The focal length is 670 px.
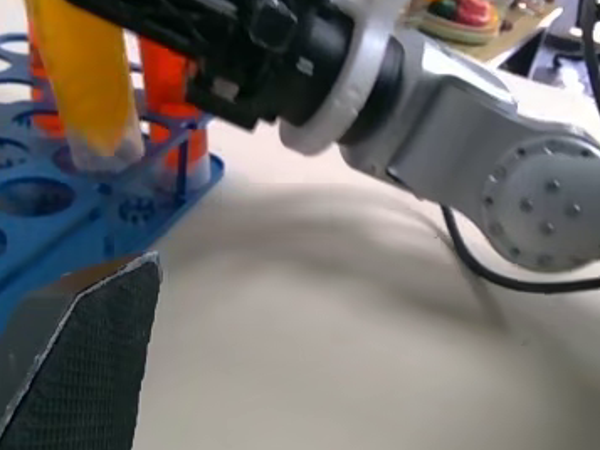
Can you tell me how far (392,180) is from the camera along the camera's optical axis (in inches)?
11.35

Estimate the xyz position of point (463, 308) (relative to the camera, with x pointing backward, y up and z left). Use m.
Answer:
(-0.295, -0.037, -0.073)

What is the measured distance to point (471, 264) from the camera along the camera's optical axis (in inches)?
12.65

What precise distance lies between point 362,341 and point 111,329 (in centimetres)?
19.4

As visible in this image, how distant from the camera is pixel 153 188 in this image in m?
0.302

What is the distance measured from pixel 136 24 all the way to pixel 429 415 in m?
0.173

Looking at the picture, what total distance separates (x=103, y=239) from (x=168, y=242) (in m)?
0.048

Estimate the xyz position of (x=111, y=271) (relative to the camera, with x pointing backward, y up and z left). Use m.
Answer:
(-0.088, -0.006, 0.025)

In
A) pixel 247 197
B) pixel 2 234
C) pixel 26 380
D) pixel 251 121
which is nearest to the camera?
pixel 26 380

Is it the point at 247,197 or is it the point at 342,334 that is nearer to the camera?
the point at 342,334

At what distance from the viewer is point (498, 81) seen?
10.71 inches

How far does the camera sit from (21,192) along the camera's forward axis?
24.8 centimetres

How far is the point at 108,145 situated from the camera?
256mm

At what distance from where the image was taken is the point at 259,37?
232mm

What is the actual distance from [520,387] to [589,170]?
0.089 meters

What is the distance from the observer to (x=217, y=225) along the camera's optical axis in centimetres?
32.5

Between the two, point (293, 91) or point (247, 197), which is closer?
point (293, 91)

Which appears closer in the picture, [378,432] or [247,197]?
[378,432]

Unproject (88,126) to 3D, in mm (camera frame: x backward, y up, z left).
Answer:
(-250, 37, 79)

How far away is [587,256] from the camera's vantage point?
0.262 metres

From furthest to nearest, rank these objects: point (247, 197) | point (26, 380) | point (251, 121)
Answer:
point (247, 197)
point (251, 121)
point (26, 380)

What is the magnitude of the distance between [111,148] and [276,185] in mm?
127

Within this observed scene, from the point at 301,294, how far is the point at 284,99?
8.5 cm
